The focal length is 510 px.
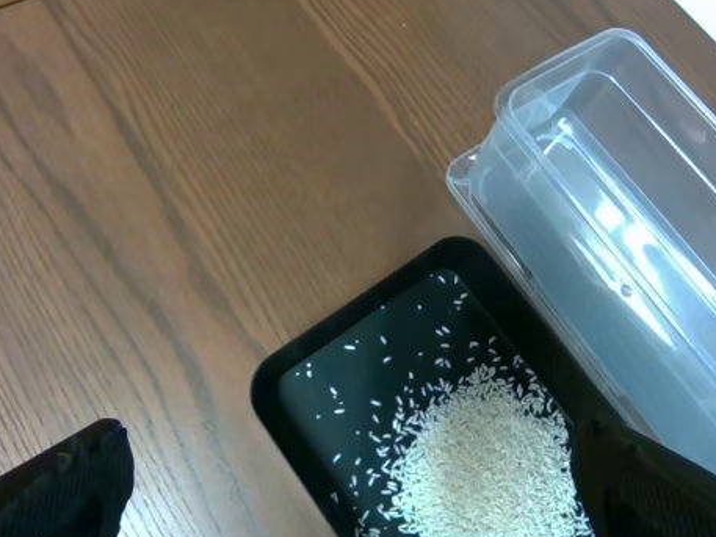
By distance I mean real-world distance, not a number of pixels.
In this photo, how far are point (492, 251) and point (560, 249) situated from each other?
0.198 ft

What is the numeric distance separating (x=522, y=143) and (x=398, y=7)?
234 mm

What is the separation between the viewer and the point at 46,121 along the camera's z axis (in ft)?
1.25

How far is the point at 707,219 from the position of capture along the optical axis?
37.8 cm

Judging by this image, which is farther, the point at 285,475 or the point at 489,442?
the point at 489,442

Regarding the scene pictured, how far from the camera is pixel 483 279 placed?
0.38 meters

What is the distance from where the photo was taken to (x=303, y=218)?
38.4 centimetres

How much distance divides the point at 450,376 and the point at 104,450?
296 mm

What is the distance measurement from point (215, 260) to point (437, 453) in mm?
203

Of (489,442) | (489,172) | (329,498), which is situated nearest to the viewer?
(329,498)

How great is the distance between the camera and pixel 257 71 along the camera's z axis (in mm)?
422

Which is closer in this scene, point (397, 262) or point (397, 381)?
point (397, 381)

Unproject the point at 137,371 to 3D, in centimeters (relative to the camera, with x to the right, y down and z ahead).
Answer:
(-14.5, 6.8, 33.1)

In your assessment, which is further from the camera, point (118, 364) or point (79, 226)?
point (79, 226)

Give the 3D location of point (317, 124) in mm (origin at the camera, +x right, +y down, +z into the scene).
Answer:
(-33, -117, 414)

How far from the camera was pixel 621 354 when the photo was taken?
1.145 feet

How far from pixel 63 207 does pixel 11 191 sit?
0.04 m

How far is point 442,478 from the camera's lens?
33.5cm

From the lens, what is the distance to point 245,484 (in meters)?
0.32

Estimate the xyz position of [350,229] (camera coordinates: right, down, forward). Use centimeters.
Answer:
(-0.6, -3.0, 38.7)

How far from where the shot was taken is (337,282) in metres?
0.37

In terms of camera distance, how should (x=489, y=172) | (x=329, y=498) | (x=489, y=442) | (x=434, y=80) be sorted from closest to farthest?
(x=329, y=498)
(x=489, y=442)
(x=489, y=172)
(x=434, y=80)

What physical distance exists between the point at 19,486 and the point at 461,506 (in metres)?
0.31
